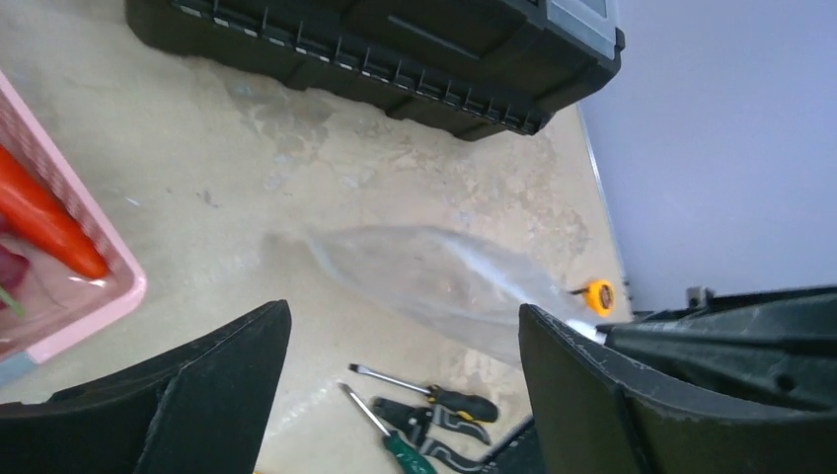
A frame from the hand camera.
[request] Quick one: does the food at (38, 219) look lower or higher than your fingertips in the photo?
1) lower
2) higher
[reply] 2
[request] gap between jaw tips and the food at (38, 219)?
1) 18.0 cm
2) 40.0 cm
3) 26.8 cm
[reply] 3
